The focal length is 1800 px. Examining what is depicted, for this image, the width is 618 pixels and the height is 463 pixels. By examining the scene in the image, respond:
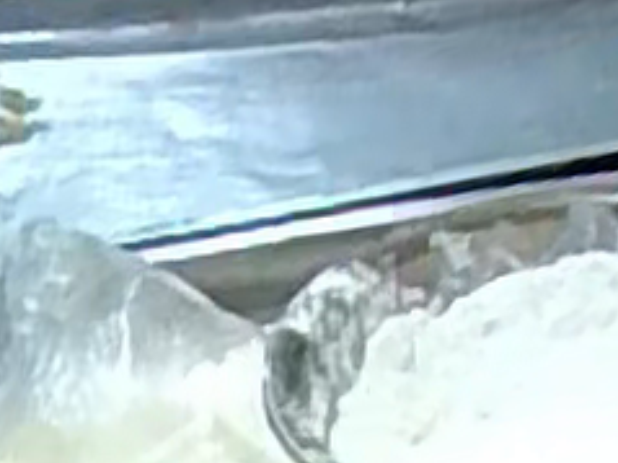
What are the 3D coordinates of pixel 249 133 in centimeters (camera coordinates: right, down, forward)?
(-3.8, -6.2, 115.1)

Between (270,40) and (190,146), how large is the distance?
85 mm

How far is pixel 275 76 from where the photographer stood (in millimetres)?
1157

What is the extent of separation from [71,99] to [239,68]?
0.114 metres

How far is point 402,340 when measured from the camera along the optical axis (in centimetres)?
70.5

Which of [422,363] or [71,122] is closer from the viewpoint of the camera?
[422,363]

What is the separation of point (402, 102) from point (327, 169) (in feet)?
0.214

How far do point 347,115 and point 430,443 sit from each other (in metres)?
0.500

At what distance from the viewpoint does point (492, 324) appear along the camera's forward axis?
0.719 metres

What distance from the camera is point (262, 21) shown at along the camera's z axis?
45.34 inches

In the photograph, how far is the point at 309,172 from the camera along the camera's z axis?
1173 mm

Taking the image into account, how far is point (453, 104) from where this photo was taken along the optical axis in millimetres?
1182

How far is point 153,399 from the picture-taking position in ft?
2.282

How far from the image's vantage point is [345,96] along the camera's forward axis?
3.818ft

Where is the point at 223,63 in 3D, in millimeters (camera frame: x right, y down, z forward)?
(-55, -108, 1175)

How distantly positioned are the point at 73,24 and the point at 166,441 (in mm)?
542

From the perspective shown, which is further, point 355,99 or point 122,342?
point 355,99

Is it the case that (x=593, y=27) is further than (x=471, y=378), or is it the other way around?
(x=593, y=27)

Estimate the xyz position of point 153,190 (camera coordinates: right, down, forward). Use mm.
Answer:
(-97, -26, 1137)

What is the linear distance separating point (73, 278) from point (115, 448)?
138 millimetres

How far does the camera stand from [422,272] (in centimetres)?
72.0
